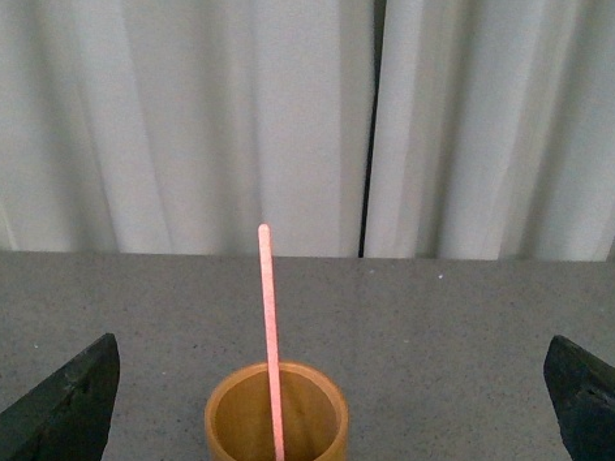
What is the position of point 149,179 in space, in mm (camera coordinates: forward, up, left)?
(618, 62, 191)

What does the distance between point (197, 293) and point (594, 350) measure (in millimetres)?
419

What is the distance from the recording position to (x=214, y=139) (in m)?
0.61

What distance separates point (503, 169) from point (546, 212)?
12.4 centimetres

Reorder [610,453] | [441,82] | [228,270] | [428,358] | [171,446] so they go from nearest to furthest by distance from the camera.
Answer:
[610,453], [171,446], [428,358], [441,82], [228,270]

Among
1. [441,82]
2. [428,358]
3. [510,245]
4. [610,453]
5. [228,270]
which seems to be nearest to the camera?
[610,453]

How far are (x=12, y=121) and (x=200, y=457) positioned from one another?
0.44 metres

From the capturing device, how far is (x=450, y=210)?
0.67m

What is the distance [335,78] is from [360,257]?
0.801 feet

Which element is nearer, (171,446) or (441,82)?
(171,446)

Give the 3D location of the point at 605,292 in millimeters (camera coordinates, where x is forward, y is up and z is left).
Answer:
(609, -71, -341)

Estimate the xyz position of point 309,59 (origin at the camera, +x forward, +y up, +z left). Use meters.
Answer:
(0.535, 0.176, -0.002)

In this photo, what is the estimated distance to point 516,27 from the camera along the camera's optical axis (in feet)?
1.74

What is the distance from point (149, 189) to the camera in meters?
0.63

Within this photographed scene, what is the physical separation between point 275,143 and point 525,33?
0.28 metres

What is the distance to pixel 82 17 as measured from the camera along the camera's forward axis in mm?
523

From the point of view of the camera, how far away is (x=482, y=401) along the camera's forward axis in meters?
0.46

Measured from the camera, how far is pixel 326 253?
0.67 meters

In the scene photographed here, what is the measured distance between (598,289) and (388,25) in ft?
1.26

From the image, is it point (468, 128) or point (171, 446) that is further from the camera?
point (468, 128)

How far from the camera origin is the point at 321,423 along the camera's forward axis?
0.31 m

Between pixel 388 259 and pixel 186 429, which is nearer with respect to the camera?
pixel 186 429

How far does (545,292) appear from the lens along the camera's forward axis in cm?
60.8
